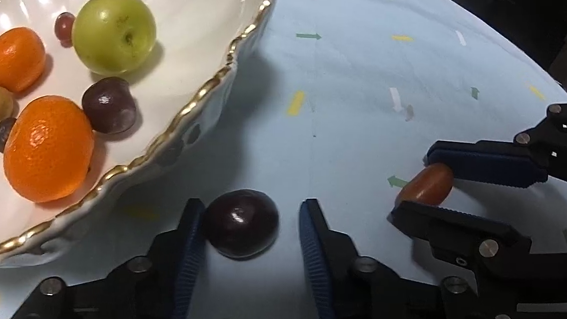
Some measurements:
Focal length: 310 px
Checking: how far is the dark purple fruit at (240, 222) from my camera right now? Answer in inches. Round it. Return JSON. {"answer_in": 4}
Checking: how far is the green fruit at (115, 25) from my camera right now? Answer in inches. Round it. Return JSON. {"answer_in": 5}
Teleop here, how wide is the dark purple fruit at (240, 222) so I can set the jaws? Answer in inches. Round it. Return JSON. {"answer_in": 1}
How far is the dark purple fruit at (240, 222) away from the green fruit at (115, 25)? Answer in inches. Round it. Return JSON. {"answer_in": 4}
